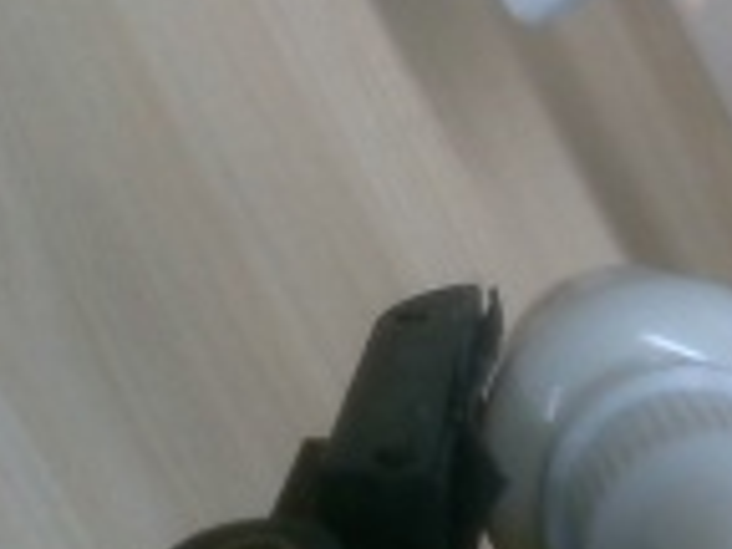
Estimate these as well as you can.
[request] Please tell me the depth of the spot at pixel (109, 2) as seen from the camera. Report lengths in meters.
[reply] The spot at pixel (109, 2) sits about 0.242m away.
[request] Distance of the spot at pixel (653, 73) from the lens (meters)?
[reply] Approximately 0.234m.
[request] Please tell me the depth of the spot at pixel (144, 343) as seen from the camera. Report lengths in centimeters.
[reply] Its depth is about 24.2cm.
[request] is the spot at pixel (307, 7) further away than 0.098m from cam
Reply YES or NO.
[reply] YES
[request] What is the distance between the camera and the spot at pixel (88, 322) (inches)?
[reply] Depth: 9.5in.
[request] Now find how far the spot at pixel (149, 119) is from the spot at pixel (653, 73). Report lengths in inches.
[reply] My estimate is 4.2in.
